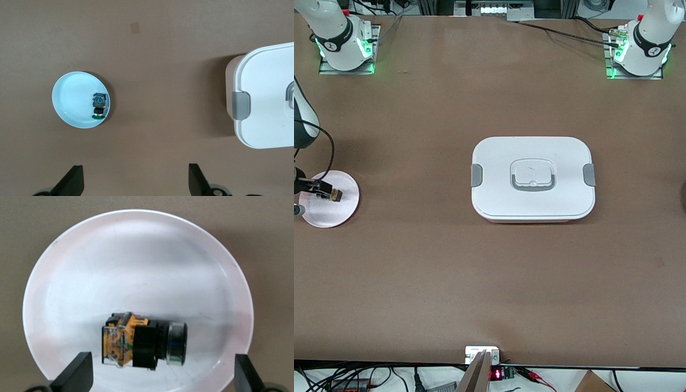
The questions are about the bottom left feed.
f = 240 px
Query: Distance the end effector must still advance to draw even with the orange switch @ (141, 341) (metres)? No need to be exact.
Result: 0.02 m.
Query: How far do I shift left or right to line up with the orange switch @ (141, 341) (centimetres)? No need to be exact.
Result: Left 2 cm.
